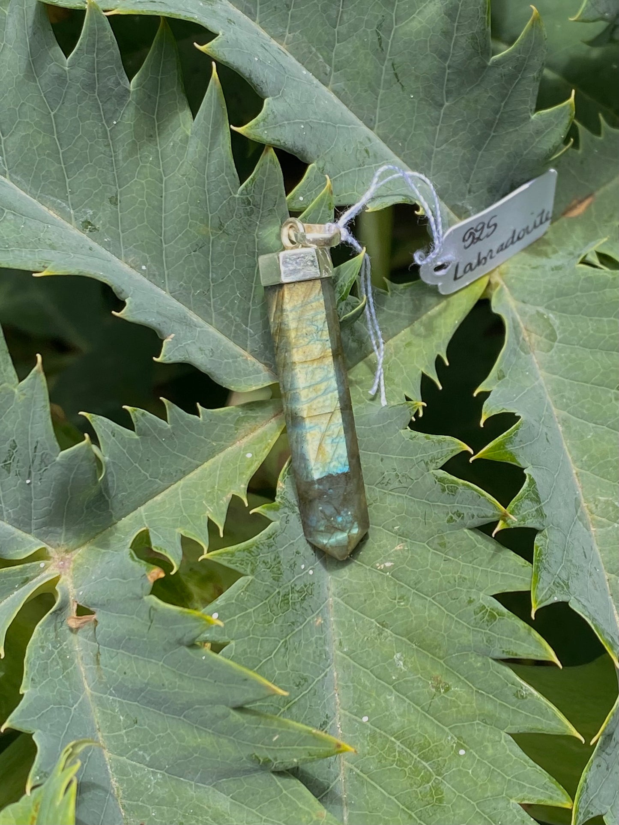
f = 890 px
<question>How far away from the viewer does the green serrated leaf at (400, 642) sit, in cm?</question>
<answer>12.8 cm</answer>
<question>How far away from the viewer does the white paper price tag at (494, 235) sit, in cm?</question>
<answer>14.6 cm</answer>
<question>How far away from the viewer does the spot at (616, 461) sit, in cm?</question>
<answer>13.4 cm</answer>
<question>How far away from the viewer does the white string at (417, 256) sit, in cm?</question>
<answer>14.1 cm</answer>
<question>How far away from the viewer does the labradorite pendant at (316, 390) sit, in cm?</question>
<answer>12.7 cm</answer>
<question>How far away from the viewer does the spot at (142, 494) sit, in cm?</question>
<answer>13.1 cm</answer>
